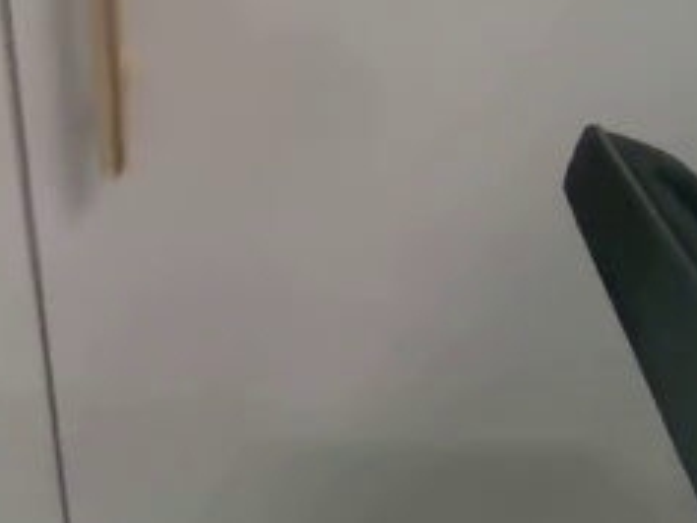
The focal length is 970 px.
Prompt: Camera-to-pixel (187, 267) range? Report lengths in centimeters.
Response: 41.9 centimeters.

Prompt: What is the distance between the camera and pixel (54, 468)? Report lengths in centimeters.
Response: 53.1 centimeters.

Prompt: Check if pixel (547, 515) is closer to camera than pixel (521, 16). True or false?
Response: False.

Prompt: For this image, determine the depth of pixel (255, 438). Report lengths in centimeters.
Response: 52.0 centimeters.

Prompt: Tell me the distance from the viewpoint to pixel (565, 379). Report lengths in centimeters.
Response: 49.3 centimeters.

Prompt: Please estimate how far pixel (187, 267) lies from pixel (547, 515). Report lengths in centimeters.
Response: 28.1 centimeters.

